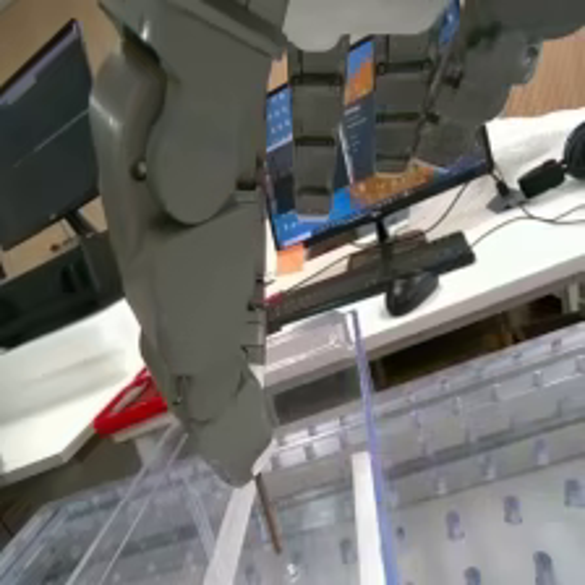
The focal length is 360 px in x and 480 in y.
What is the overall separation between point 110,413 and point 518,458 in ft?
2.13

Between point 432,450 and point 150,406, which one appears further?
point 150,406

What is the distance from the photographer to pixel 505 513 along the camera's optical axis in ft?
0.50

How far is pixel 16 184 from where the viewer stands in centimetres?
106.5

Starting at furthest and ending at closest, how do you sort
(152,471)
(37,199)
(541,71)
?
(541,71), (37,199), (152,471)

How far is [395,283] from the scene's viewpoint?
59.5 centimetres

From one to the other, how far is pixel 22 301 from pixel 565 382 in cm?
116.2

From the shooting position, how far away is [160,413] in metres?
0.60

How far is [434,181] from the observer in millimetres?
848

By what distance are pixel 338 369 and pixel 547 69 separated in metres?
2.60

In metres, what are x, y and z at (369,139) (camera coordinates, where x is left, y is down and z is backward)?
(-0.181, -0.282, -0.882)

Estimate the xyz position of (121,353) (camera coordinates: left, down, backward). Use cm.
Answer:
(44.3, 12.0, -90.2)

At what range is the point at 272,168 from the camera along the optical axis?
3.133 feet

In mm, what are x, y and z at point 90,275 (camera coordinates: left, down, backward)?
(522, -30, -899)

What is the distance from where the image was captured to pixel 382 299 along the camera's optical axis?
669 millimetres

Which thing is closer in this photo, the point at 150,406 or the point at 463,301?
the point at 463,301

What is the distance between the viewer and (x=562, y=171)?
30.40 inches

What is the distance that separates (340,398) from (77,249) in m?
0.86

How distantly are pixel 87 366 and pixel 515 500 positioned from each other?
0.99 metres

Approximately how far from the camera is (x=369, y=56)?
867mm

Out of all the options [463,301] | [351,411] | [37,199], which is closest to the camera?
[351,411]

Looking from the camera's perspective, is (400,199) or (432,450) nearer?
(432,450)

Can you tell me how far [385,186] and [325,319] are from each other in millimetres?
706
